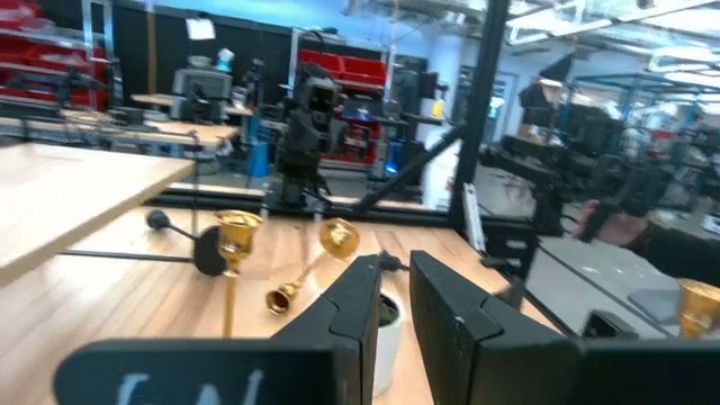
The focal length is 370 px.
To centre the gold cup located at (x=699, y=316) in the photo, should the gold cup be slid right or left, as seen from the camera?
Left
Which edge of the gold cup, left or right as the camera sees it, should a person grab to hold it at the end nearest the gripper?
Left
